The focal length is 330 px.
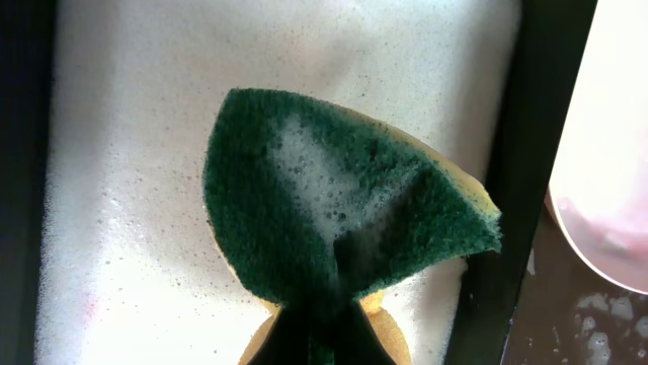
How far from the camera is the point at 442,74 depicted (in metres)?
0.137

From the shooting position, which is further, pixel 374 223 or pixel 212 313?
pixel 212 313

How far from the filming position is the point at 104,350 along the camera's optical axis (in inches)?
5.61

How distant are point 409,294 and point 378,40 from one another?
0.112 meters

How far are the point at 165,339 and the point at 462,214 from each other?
0.451ft

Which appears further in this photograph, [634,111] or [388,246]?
[634,111]

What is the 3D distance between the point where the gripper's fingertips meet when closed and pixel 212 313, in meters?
0.074

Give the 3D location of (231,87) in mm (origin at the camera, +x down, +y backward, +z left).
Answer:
(-38, -130, 37)

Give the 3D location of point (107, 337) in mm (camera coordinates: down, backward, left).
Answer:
(67, -142, 94)

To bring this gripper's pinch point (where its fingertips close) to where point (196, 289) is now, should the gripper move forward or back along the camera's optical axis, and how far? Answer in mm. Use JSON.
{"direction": "forward", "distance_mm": 47}

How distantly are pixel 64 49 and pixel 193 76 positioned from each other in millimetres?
47

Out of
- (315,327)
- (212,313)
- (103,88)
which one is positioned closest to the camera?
(315,327)

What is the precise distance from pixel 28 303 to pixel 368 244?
0.476 feet

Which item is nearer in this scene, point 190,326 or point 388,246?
point 388,246

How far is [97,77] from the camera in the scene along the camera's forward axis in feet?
0.406

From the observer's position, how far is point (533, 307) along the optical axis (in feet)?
0.547

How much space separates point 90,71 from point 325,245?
0.114 m

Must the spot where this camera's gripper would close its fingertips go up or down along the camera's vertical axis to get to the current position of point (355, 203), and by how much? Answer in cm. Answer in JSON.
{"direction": "up", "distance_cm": 2.9}

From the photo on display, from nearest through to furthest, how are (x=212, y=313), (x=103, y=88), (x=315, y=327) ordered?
(x=315, y=327)
(x=103, y=88)
(x=212, y=313)

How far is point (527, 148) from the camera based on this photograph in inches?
5.07

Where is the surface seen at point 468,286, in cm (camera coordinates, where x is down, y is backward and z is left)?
(4.8, -15.2, -6.7)

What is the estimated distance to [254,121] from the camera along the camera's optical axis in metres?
0.083

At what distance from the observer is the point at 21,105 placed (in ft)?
0.380

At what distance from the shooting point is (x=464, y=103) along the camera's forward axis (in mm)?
139

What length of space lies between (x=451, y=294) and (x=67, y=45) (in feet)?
0.622

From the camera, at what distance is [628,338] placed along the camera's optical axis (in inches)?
6.85

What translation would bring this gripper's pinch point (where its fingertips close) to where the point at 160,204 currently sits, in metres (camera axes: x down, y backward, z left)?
(-0.025, -0.040, 0.067)
